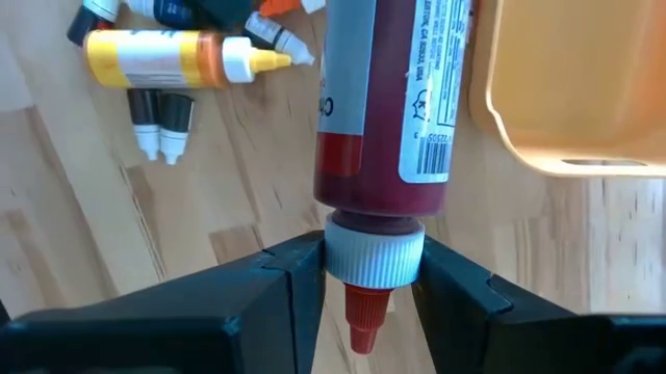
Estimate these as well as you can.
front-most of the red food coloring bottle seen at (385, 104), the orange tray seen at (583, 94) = the red food coloring bottle
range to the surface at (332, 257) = 8 cm
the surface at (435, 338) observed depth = 8 cm
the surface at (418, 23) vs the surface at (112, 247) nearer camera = the surface at (418, 23)
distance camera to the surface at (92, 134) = 24 cm
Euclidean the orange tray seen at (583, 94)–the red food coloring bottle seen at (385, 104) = 23 cm
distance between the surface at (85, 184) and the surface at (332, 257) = 25 cm
